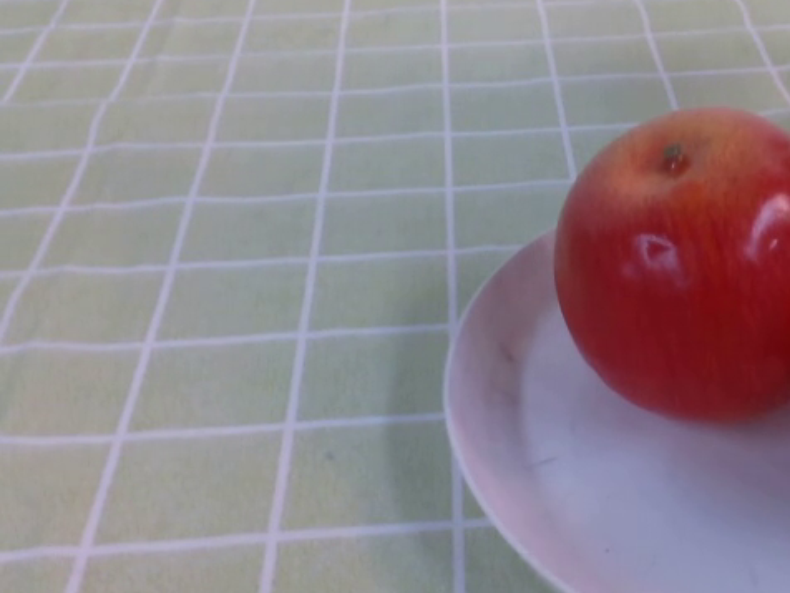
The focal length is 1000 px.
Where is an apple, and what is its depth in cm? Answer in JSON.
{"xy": [714, 269], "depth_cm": 22.7}
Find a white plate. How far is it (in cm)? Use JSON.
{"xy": [684, 534], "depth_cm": 25.4}
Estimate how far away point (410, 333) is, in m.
0.320
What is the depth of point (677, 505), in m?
0.261
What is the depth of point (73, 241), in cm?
36.2
